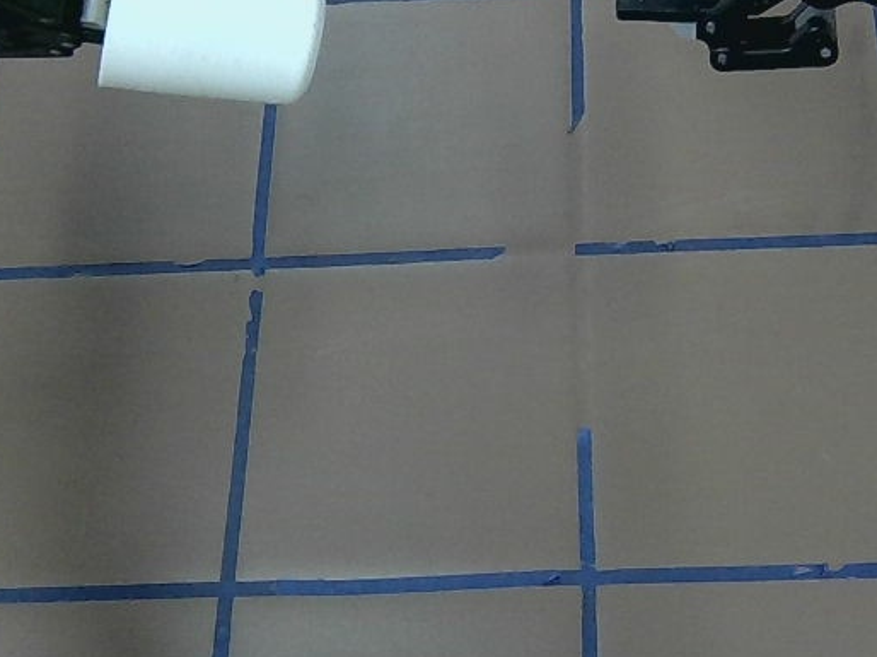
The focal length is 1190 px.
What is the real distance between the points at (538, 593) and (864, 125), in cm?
42.9
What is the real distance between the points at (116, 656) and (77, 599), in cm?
5.0
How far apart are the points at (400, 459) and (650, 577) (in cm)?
19.0
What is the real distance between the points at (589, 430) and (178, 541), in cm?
29.0
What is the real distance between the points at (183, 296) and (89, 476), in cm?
14.6
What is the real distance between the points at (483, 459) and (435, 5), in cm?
38.8
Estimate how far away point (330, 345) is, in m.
0.87
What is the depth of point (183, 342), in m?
0.87
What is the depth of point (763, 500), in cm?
80.1
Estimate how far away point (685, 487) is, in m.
0.81
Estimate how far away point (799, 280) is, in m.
0.86
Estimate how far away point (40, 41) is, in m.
0.55
